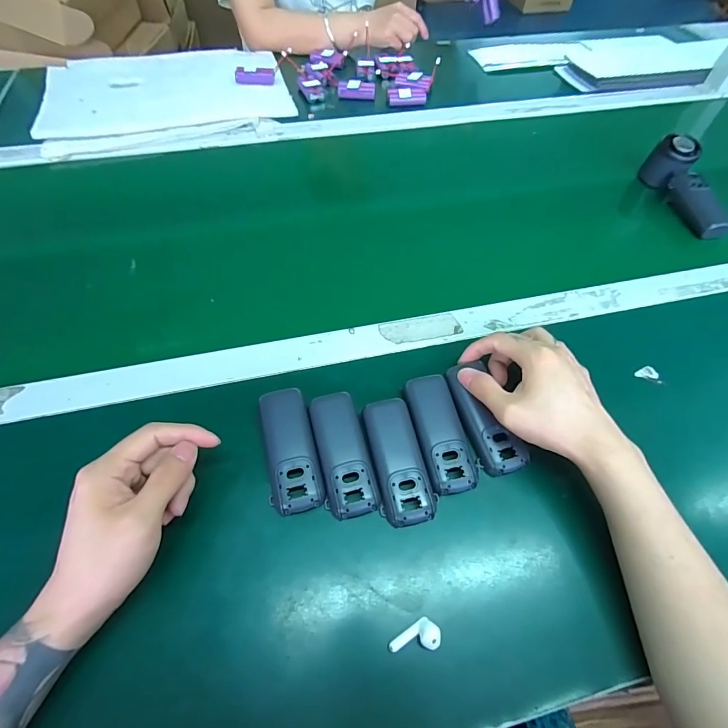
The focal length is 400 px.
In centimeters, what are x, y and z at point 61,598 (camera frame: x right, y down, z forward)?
(-18.4, 14.3, 24.4)

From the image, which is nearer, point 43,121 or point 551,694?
point 551,694

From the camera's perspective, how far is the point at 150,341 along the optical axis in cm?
102.7

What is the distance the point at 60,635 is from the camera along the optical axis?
24.1 cm

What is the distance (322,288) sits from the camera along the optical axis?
981 millimetres

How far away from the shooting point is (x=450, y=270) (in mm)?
1012

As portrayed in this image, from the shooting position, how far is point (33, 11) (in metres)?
0.795

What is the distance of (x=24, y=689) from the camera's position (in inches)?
9.13

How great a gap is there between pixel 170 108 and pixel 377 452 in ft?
2.369

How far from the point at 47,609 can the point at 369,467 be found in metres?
0.227

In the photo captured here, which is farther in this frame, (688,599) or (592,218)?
(592,218)

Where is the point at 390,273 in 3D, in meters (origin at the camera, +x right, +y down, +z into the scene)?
(0.067, -0.231, 1.020)

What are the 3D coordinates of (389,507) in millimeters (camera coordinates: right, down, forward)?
(21, 117, 325)

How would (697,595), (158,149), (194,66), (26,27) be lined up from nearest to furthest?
(697,595)
(158,149)
(194,66)
(26,27)

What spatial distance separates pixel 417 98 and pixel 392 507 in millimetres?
689

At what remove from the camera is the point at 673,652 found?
10.14 inches

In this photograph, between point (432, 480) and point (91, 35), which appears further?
point (91, 35)

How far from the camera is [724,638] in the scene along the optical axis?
0.242 m

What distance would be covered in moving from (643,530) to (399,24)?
2.994ft

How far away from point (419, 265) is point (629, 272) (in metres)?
0.455

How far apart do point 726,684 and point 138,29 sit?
1.393m

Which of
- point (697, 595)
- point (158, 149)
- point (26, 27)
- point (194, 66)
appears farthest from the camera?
point (26, 27)

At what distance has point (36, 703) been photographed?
24.6 cm
